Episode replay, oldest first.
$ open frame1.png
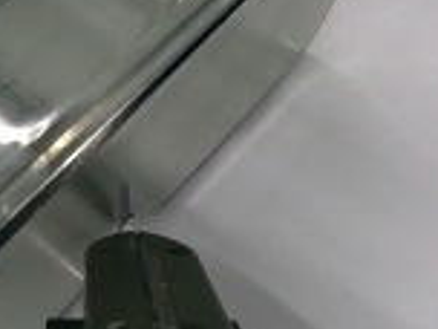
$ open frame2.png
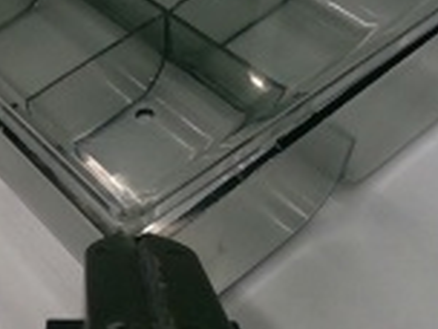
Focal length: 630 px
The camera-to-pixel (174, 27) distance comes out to 19.5 centimeters.
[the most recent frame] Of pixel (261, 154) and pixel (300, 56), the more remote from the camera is pixel (300, 56).
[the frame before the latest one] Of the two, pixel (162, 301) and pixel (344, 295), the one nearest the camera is pixel (162, 301).
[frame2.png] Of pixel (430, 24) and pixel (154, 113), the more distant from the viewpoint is pixel (154, 113).
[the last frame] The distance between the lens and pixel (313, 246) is 16.1 centimeters.
